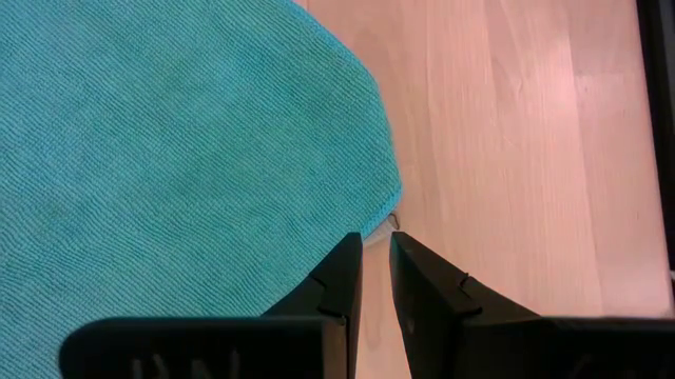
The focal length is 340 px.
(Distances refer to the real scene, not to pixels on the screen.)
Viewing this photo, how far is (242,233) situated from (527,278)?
147mm

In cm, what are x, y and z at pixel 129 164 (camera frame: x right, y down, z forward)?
(-9.6, -1.3, 15.4)

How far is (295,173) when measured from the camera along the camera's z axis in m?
0.161

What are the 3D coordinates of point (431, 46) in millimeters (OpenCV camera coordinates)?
(48, -76, 177)

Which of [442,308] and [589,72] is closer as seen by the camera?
[442,308]

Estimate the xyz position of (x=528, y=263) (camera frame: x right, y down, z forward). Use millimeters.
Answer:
(99, 37, 178)

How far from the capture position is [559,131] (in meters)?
0.183

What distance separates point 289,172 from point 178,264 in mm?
65

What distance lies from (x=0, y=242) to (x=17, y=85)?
0.069 meters

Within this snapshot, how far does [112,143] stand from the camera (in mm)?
152

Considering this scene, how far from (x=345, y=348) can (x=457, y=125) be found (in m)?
0.146

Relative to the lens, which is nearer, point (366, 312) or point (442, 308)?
point (442, 308)

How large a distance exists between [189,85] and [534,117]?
17.5cm

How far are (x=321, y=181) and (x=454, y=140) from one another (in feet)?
0.238

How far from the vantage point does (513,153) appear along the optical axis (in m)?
0.179

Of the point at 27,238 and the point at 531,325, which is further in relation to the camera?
the point at 27,238

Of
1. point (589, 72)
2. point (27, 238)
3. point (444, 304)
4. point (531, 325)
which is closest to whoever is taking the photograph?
point (531, 325)

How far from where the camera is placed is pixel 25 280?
14.5 cm

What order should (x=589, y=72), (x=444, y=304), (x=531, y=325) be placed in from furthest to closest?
(x=589, y=72) → (x=444, y=304) → (x=531, y=325)

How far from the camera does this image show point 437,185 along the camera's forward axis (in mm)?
174

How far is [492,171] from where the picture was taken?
0.583 feet

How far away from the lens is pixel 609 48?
18.8 cm

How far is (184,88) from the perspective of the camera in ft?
0.511
